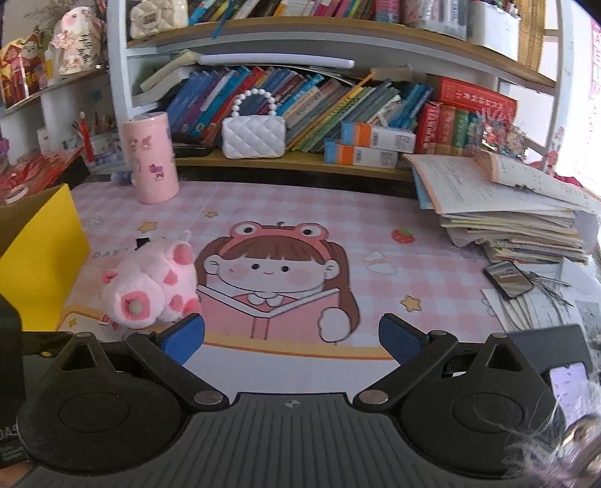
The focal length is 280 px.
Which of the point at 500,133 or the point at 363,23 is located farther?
the point at 500,133

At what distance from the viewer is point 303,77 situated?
48.9 centimetres

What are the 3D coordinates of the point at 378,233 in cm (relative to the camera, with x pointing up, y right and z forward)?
(2.5, 13.3, 41.3)

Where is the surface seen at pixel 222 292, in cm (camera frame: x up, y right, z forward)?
(-4.9, -7.8, 31.0)

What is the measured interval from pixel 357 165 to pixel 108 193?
0.546 meters

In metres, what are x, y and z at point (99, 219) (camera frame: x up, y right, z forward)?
(0.057, -0.364, 0.441)

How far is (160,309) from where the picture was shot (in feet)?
0.768

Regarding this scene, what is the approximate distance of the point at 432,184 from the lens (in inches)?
14.04

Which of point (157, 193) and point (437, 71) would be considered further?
point (437, 71)

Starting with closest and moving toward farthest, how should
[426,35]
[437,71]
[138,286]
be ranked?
1. [138,286]
2. [426,35]
3. [437,71]

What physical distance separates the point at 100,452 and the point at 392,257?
1.233 ft

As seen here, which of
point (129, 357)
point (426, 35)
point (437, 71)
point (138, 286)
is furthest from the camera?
point (437, 71)

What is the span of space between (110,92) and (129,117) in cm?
44.3

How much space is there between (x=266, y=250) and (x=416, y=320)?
0.688 ft

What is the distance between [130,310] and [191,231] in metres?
0.213

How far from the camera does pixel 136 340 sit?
7.6 centimetres

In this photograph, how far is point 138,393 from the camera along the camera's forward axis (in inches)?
2.03

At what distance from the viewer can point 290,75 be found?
1.592ft

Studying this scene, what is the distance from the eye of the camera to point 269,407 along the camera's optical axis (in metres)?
0.053

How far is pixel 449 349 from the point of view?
0.071m

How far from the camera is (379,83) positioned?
19.29 inches

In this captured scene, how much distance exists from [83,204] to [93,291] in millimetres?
329

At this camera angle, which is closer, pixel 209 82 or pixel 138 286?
pixel 138 286
